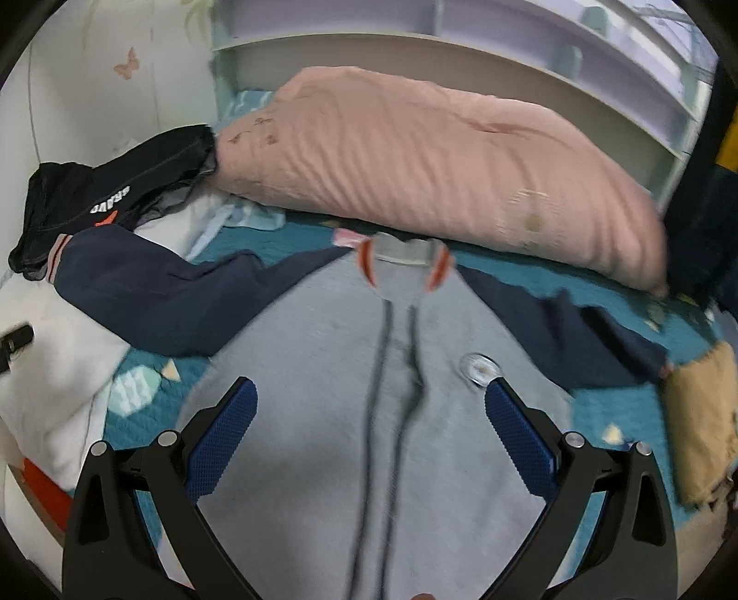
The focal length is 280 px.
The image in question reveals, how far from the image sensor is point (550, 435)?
2.81 inches

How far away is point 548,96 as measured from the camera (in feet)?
2.105

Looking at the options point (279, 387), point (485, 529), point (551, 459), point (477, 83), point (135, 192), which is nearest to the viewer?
point (551, 459)

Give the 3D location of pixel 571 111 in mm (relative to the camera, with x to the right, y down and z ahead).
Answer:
(732, -681, 652)

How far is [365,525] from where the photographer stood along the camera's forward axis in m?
0.204

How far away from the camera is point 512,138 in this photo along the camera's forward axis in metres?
0.403

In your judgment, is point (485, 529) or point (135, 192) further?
point (135, 192)

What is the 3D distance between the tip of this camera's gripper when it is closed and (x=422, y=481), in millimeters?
186

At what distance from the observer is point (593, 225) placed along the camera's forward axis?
37.2 centimetres

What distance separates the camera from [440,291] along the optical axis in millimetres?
417

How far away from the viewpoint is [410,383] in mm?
317

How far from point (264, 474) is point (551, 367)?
0.382 meters

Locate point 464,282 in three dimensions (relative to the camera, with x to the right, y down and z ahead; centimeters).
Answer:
(15.2, -3.0, 43.3)

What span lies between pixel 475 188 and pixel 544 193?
123 mm

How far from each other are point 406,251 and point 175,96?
0.887 m

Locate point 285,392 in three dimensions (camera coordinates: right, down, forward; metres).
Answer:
(-0.091, 0.100, 0.294)

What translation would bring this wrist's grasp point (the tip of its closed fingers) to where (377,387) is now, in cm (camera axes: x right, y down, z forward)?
(0.9, 6.0, 18.0)

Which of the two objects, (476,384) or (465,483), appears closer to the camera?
(465,483)

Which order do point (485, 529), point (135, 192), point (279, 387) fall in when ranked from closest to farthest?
1. point (485, 529)
2. point (279, 387)
3. point (135, 192)

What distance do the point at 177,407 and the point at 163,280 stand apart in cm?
20.7

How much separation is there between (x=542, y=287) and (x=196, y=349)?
0.554 metres

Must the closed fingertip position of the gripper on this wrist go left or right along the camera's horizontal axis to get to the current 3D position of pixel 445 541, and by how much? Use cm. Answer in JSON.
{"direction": "right", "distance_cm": 7.2}

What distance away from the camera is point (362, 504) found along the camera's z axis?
219mm

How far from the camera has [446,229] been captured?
443mm

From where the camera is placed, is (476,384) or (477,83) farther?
(477,83)

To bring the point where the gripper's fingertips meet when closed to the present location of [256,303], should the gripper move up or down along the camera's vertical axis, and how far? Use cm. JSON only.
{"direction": "up", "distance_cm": 3.4}

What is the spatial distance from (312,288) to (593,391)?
17.62 inches
